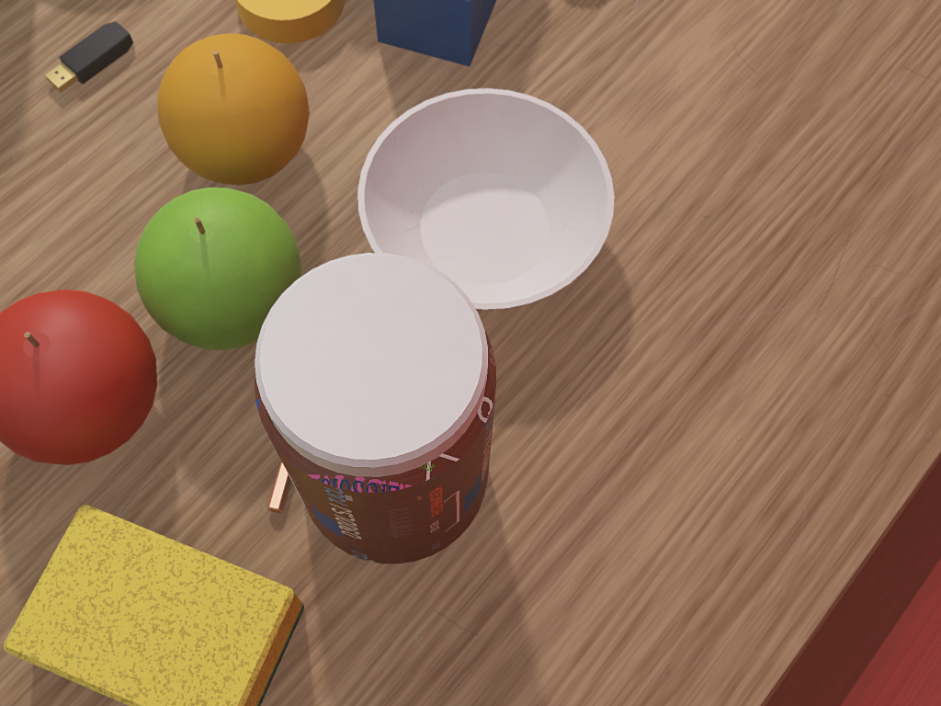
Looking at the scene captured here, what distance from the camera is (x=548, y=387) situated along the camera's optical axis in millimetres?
503

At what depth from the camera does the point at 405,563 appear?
0.469 m

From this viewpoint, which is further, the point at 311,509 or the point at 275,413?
the point at 311,509

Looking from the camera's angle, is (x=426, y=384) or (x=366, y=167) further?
(x=366, y=167)

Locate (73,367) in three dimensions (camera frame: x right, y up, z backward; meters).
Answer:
(-0.163, -0.006, -0.431)

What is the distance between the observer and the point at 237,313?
1.511 ft

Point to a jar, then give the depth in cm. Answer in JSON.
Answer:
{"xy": [379, 404], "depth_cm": 34.8}

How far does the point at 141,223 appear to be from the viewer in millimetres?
536

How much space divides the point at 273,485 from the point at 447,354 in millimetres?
160

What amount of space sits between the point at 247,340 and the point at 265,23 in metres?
0.196

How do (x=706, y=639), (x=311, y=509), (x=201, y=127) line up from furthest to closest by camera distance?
(x=201, y=127), (x=706, y=639), (x=311, y=509)

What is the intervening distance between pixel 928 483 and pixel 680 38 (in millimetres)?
321

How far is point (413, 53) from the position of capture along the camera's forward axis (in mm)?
580

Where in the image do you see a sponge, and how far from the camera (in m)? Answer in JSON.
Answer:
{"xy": [153, 619], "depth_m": 0.425}

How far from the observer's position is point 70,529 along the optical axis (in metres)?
0.439

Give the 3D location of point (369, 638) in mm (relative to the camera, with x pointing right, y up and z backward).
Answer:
(-44, -124, -456)

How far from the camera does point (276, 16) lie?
0.566 metres

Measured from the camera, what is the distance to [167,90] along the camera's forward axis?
1.635 ft

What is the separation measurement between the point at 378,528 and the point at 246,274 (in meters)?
0.130
